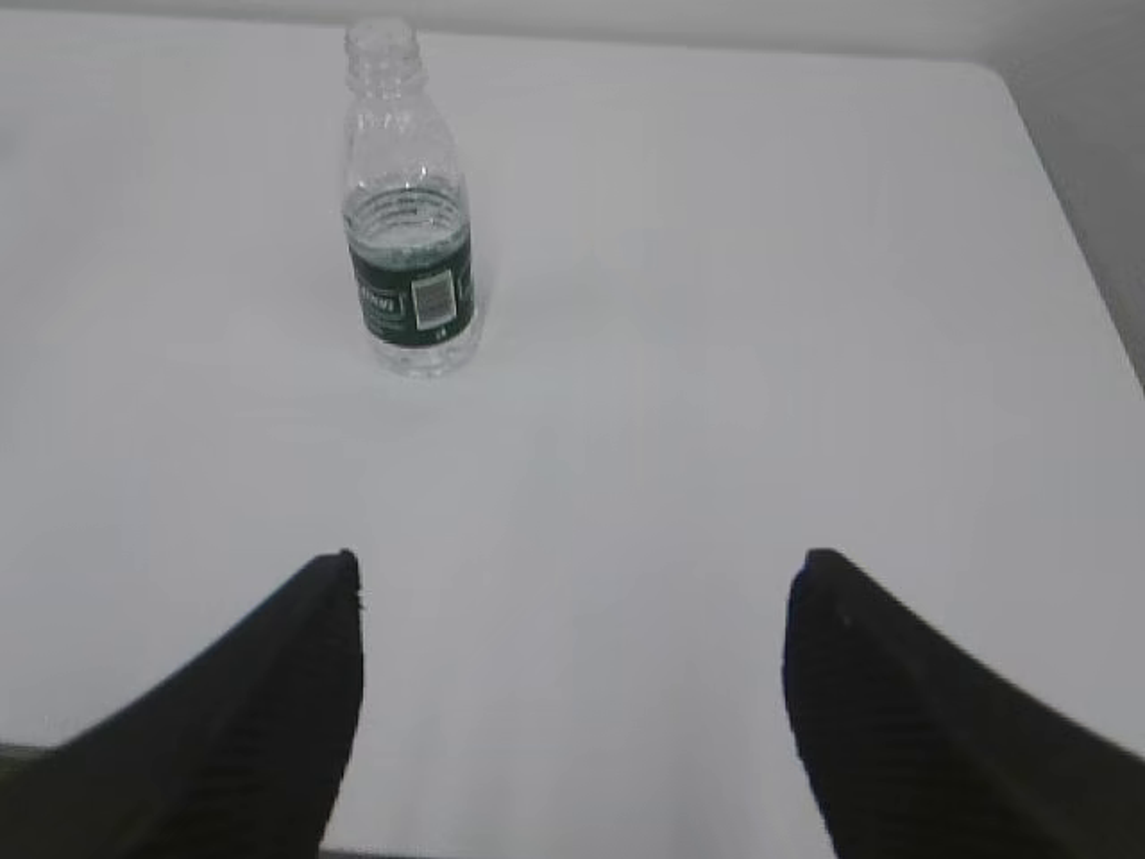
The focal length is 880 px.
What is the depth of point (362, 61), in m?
0.360
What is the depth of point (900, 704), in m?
0.086
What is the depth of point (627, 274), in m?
0.526
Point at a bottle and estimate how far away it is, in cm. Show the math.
Position in the image: (403, 188)
Edge pixels: (341, 203), (466, 191)
Size in pixels = √((466 − 341)² + (203 − 191)²) = 126 px
True size ≈ 5.6 cm
Distance = focal length × true size / size in pixels = 880 × 5.6 / 126 = 39.1 cm
